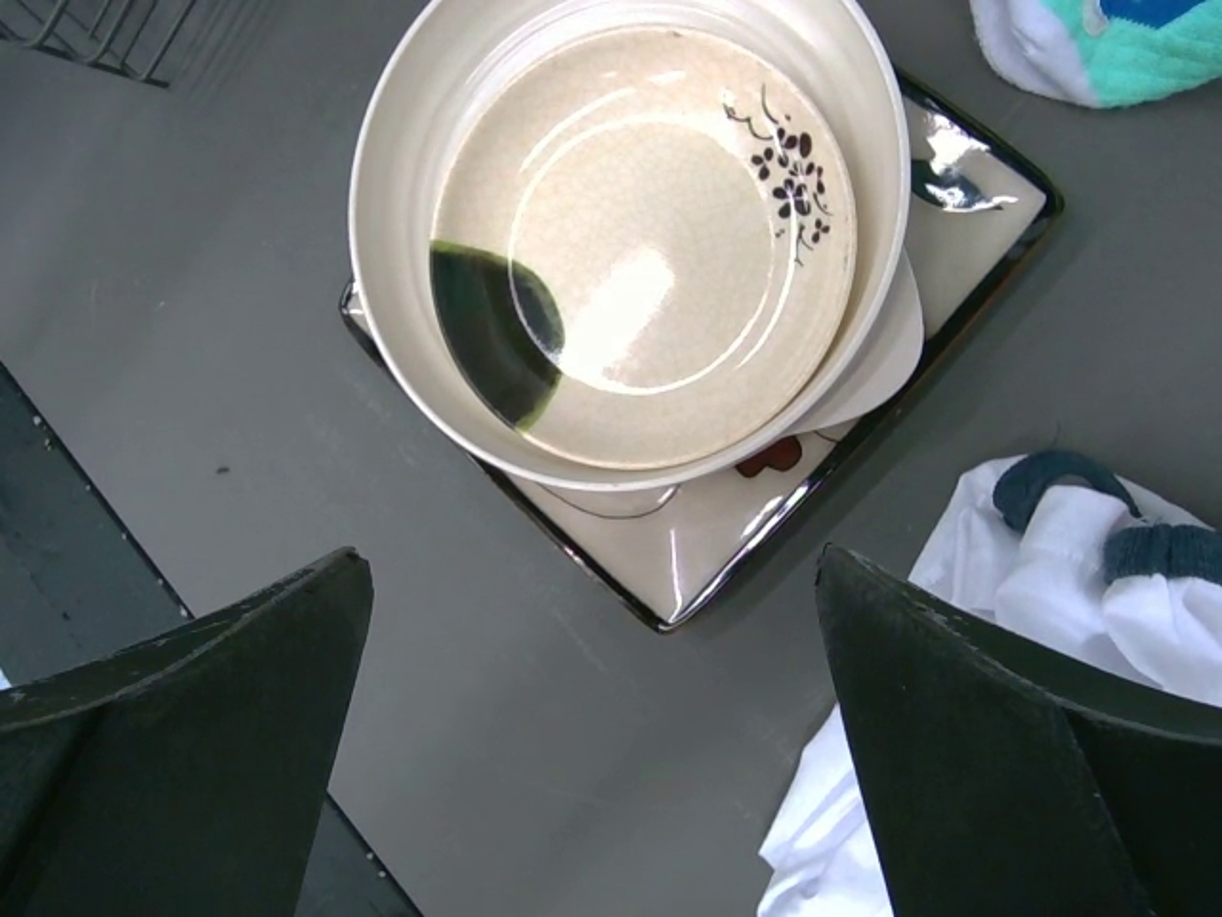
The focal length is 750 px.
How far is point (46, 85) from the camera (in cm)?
42.3
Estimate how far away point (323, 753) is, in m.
0.123
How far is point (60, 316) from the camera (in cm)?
41.5
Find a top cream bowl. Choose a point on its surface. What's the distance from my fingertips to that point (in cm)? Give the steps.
Where the fingertips would meet: at (592, 566), depth: about 14.9 cm
Top cream bowl: at (464, 48), depth: about 27.4 cm
Ahead = object depth - fingertip depth = 27.4 - 14.9 = 12.5 cm
Right of the fingertips: about -5.0 cm
Down from the fingertips: about -17.4 cm
Straight-line distance = sqrt(ahead^2 + right^2 + down^2) = sqrt(12.5^2 + (-5.0)^2 + (-17.4)^2) = 22.0 cm
